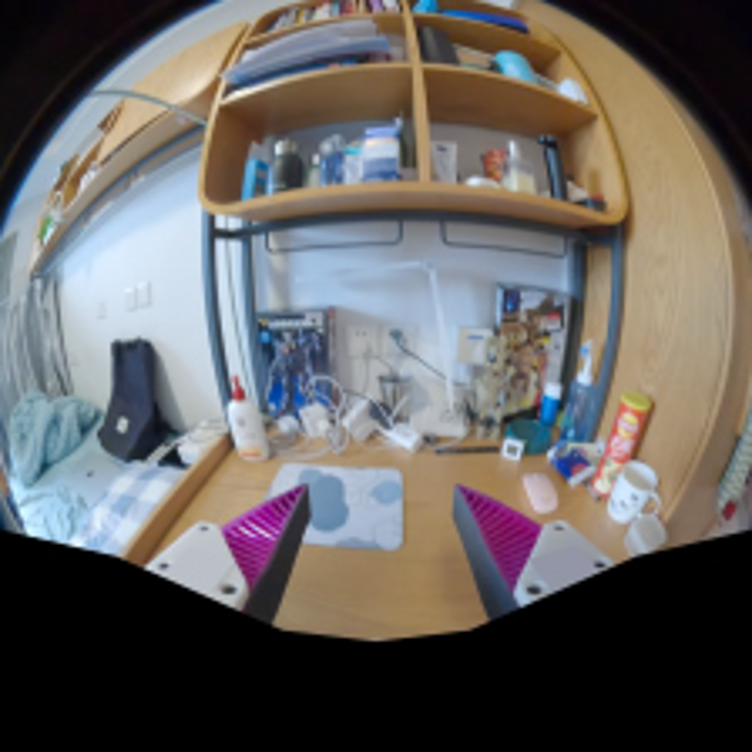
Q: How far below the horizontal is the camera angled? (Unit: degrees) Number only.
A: 21
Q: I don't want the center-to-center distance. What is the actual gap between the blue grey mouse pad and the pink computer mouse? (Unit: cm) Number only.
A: 24.1
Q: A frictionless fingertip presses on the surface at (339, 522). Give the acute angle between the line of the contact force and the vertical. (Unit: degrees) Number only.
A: 1
